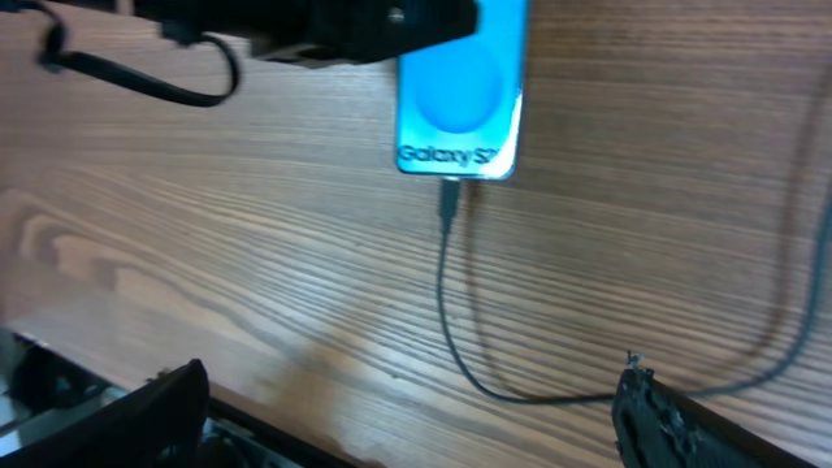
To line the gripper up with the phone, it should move 2.7 cm to the right and 5.2 cm up.
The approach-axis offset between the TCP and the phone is 18.5 cm.
